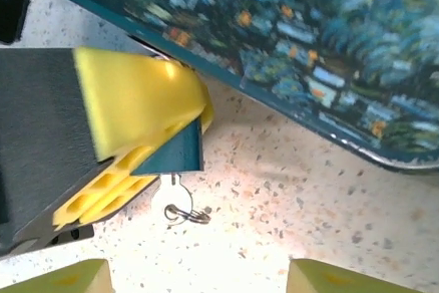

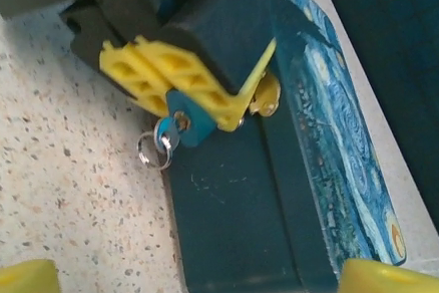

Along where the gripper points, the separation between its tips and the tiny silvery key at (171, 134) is 6.5 centimeters.
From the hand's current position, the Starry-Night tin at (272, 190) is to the right.
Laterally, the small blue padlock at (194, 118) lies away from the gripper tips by 0.1 centimeters to the left.
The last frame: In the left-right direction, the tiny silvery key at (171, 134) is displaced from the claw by 1.0 centimeters to the left.
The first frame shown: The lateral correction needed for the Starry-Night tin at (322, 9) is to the right.
